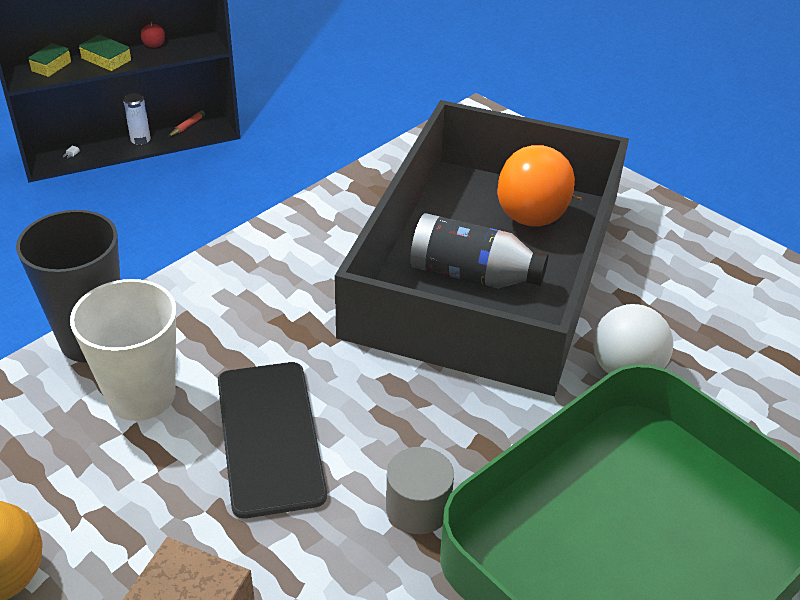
Say which is nearer to the lens: the cup at (67, 250) or the spot at pixel (151, 16). -> the cup at (67, 250)
Say which is nearer to the lens: the spot at pixel (528, 230) or the spot at pixel (626, 417). -> the spot at pixel (626, 417)
Say which is nearer to the lens: the bottle at (474, 253) or the cylinder at (418, 489). -> the cylinder
Say which is nearer to the lens: the spot at pixel (429, 179) or the spot at pixel (472, 270). -> the spot at pixel (472, 270)
Say which is nearer to the lens: the spot at pixel (529, 74) or the spot at pixel (0, 510). -> the spot at pixel (0, 510)
How far apart are the bottle at (474, 253) and the spot at pixel (528, 230) in real space, point to point? Roughly is fine. Don't use digits. -> five inches
Distance between the cup at (67, 250) and the spot at pixel (429, 179) please
Roughly is fine. Don't use digits. -> fifteen inches
